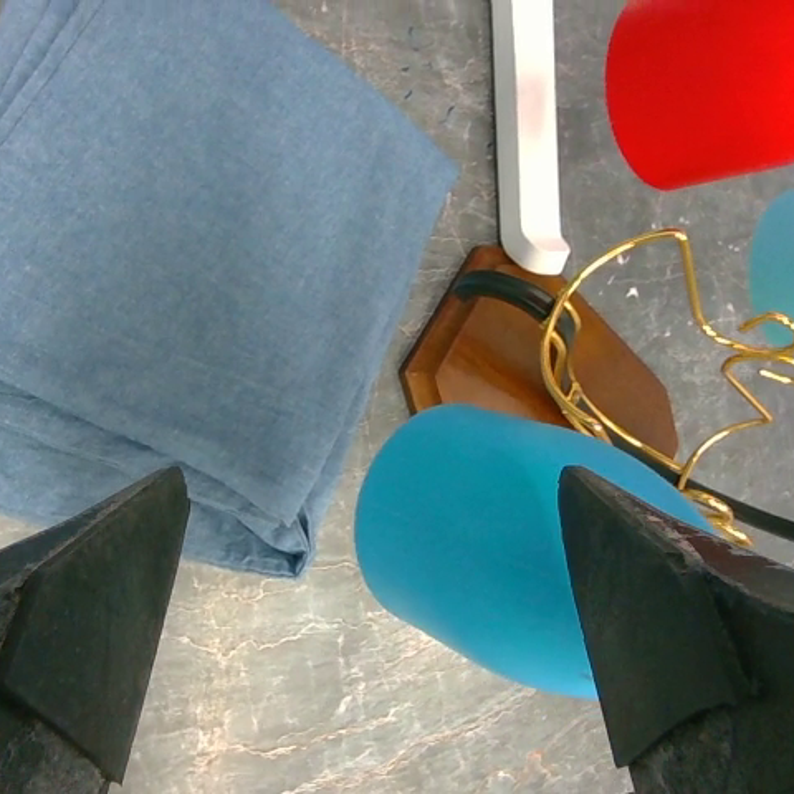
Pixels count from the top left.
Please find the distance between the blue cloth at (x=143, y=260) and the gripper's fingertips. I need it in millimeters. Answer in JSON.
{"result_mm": 172}
